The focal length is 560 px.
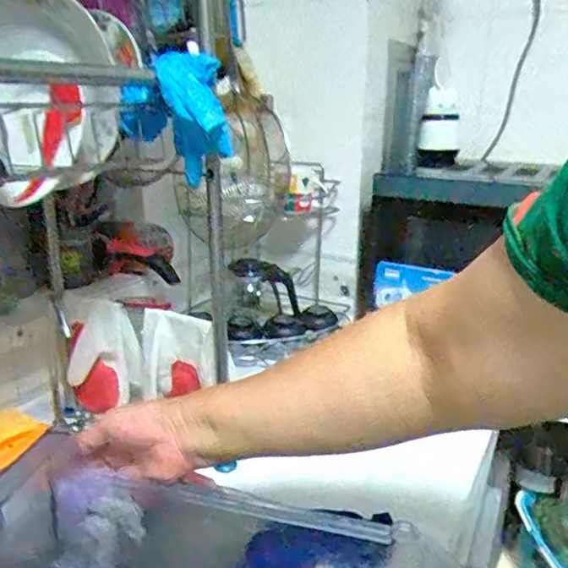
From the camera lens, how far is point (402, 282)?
974 mm

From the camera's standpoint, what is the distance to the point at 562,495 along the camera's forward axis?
1052 mm

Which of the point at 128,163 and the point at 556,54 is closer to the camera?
the point at 128,163

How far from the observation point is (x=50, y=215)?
81.5 cm

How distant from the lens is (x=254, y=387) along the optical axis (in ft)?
1.466

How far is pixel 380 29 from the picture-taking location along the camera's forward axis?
1.004 meters

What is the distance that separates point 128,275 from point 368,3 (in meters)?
0.611

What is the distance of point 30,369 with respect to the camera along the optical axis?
784 millimetres

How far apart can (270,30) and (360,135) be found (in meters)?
0.329

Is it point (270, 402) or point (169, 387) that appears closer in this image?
point (270, 402)

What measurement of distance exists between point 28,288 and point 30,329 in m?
0.082

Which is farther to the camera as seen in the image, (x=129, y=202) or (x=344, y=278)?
(x=344, y=278)

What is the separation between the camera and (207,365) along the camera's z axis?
691 millimetres

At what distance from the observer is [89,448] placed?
492mm

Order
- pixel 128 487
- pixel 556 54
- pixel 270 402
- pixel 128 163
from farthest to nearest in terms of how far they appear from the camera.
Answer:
pixel 556 54, pixel 128 163, pixel 128 487, pixel 270 402

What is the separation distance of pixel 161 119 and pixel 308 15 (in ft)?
1.253

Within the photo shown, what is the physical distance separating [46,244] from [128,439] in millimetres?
441

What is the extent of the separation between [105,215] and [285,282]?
0.383 m

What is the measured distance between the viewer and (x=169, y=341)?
0.677m

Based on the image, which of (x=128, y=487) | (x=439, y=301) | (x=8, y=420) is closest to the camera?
(x=439, y=301)

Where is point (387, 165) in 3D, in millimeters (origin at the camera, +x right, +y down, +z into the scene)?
(202, -232, 1104)

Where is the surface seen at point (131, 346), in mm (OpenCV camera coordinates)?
(-209, 86, 774)

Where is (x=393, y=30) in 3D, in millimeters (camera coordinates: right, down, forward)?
(205, -475, 1056)
